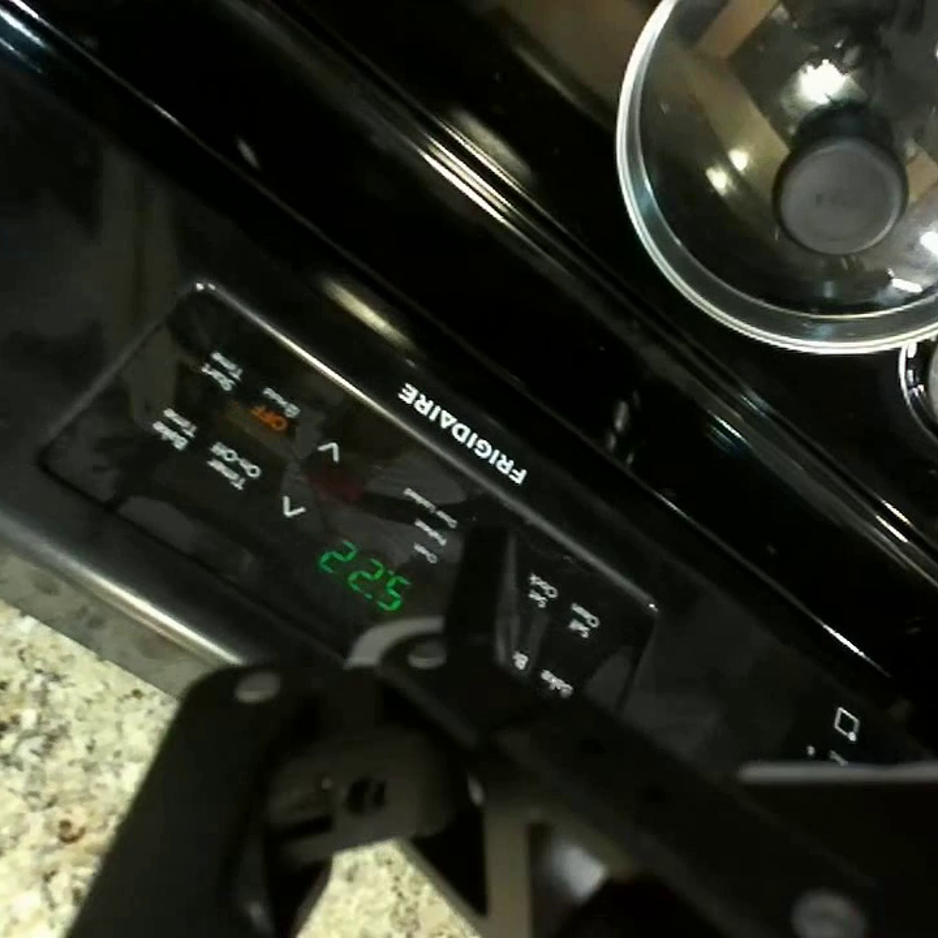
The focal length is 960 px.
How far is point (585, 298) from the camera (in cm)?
51.6
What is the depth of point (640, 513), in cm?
42.9
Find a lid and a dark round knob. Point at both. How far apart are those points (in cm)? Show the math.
Lid: pixel (856, 132), depth ≈ 38.3 cm
Dark round knob: pixel (838, 197), depth ≈ 38.7 cm
Difference across the image ≈ 2.6 cm
Depth difference = 38.7 − 38.3 = 0.4 cm
Straight-line distance = √(difference across the image² + depth difference²) = √(2.6² + 0.4²) = 2.6 cm
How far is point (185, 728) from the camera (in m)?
0.101
